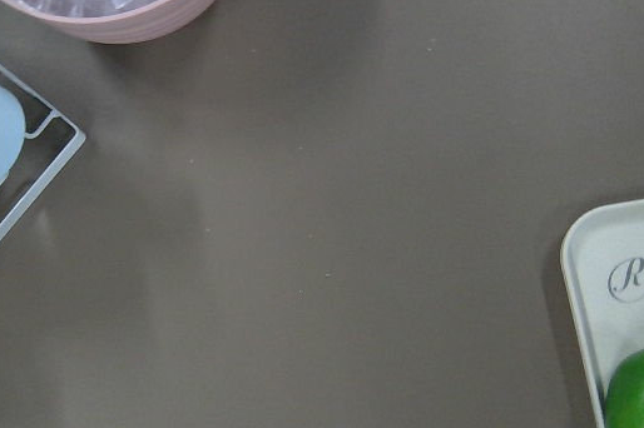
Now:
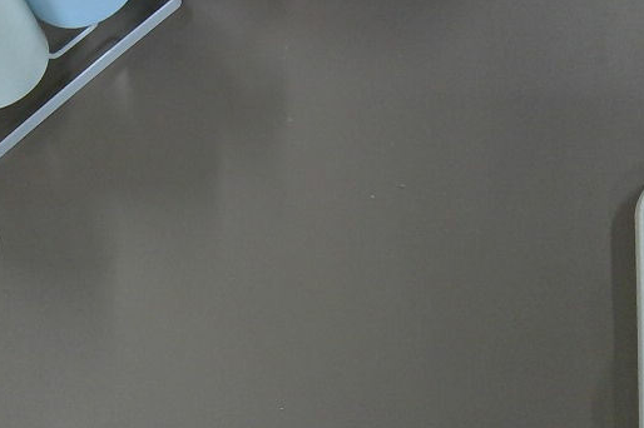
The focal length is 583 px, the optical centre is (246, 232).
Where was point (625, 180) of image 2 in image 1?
[545, 227]
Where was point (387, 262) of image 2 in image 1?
[327, 352]
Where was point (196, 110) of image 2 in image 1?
[116, 236]
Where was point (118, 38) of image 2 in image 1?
[31, 180]
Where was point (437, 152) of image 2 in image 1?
[354, 233]
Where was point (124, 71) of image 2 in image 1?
[43, 211]
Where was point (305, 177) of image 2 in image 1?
[231, 281]
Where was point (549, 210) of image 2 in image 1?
[475, 271]
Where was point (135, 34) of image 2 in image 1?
[47, 174]
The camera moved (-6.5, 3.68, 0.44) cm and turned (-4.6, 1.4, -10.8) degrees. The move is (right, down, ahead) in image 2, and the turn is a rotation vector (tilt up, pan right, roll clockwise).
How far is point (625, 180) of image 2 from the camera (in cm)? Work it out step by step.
Match in image 1: (545, 227)
Lens distortion: small
Without the rotation = (545, 227) rotated by (4.6, -1.4, 10.8) degrees = (527, 235)
Parallax in x = 527 - 625 = -98 px
Pixels from centre = 527 - 246 = 281 px
Depth = (focal length × move right - pixels from centre × move ahead) / parallax = (583 × (-6.5) - 281 × 0.44) / (-98) = (-3789.5 - 123.64) / (-98) = -3913.14 / (-98) = 39.9 cm
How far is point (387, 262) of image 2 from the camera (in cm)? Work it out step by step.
Match in image 1: (327, 352)
Lens distortion: small
Without the rotation = (327, 352) rotated by (4.6, -1.4, 10.8) degrees = (292, 315)
Parallax in x = 292 - 387 = -95 px
Pixels from centre = 292 - 246 = 46 px
Depth = (focal length × move right - pixels from centre × move ahead) / parallax = (583 × (-6.5) - 46 × 0.44) / (-95) = (-3789.5 - 20.24) / (-95) = -3809.74 / (-95) = 40.1 cm
